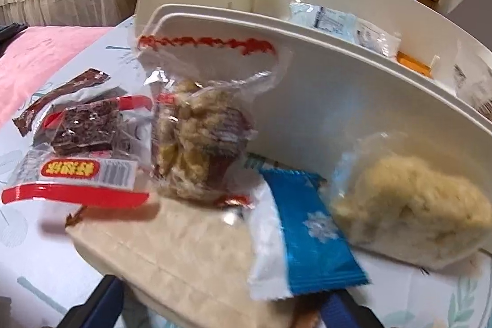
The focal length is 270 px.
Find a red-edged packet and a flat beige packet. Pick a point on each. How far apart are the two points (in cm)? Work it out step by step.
Red-edged packet: pixel (76, 181), depth ≈ 11.8 cm
Flat beige packet: pixel (187, 275), depth ≈ 11.4 cm
Gap across the image ≈ 6.9 cm
Depth gap = 11.8 - 11.4 = 0.4 cm
Straight-line distance = sqrt(gap across the image^2 + depth gap^2) = sqrt(6.9^2 + 0.4^2) = 6.9 cm
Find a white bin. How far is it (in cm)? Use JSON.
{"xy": [353, 92], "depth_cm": 9.3}
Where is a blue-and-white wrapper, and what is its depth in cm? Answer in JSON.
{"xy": [309, 244], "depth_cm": 10.3}
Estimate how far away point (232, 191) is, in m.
0.126
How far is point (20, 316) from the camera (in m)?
0.109
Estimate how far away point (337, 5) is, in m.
0.228
